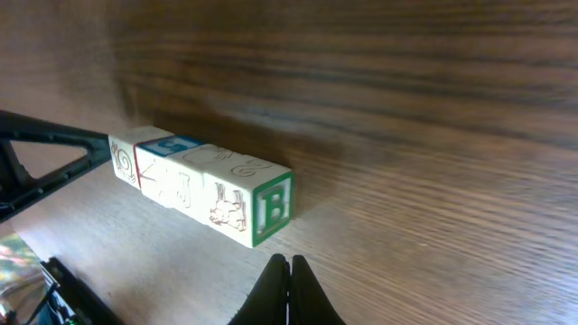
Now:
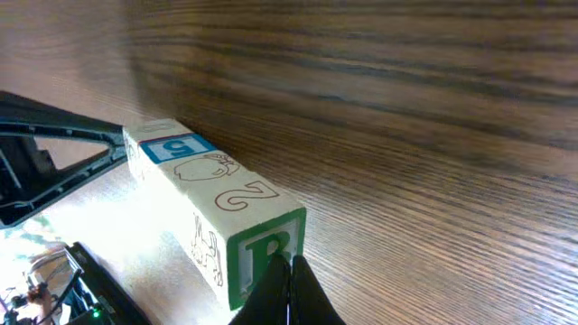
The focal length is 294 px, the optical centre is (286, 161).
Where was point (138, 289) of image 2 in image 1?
[116, 295]
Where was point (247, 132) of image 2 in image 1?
[217, 133]
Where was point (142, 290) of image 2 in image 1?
[120, 296]
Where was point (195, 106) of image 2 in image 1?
[172, 113]
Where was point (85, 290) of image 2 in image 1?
[61, 303]
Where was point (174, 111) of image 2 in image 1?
[153, 119]
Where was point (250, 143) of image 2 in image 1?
[220, 143]
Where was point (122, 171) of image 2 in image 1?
[103, 179]
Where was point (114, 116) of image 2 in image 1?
[95, 126]
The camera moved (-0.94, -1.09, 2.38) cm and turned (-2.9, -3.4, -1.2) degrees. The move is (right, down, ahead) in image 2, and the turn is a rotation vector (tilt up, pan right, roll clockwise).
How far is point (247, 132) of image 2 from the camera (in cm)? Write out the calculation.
Same point in image 1: (217, 133)
Lens distortion: small
Corrected for the turn = (217, 133) rotated by (2.9, 3.4, 1.2) degrees = (236, 117)
Disparity in y = 117 - 132 = -15 px
Pixels from centre = 117 - 161 = -44 px
Depth = (focal length * move down - pixels from centre * move ahead) / disparity = (294 * (-1.09) - (-44) * 2.38) / (-15) = (-320.46 - (-104.72)) / (-15) = -215.74 / (-15) = 14.4 cm
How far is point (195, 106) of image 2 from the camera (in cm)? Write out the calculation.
Same point in image 1: (172, 113)
Lens distortion: small
Corrected for the turn = (172, 113) rotated by (2.9, 3.4, 1.2) degrees = (192, 97)
Disparity in y = 97 - 106 = -9 px, too small to triangulate
Estimated depth: about 16.3 cm
